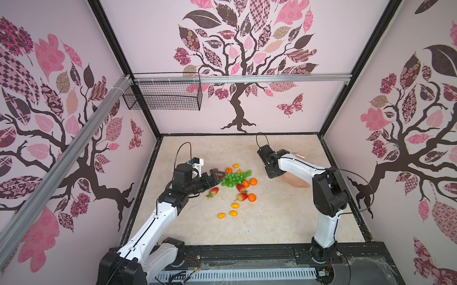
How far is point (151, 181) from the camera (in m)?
1.006
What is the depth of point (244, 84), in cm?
99.6
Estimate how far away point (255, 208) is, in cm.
90.2
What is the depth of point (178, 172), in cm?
60.1
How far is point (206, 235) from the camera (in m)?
0.819
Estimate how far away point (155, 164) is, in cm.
108.4
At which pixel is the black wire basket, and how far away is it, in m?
(155, 90), 0.956 m
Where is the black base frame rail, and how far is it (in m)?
(359, 261), 0.745 m
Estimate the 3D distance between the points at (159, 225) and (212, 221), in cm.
41.3
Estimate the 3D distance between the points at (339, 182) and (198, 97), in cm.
67.8
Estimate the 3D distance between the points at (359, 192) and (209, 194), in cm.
81.3
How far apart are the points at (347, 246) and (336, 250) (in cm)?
6.7
